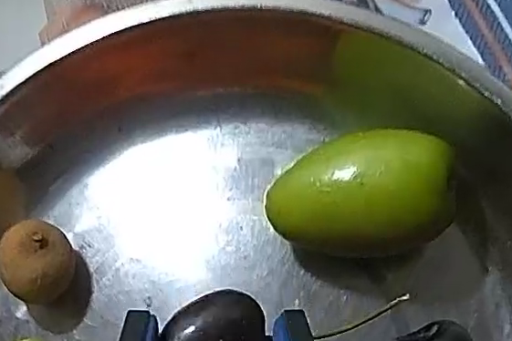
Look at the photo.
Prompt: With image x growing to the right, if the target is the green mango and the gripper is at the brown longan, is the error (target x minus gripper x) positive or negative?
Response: positive

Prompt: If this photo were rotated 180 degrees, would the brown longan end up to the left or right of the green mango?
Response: right

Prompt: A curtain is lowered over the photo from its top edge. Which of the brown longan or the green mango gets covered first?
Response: the green mango

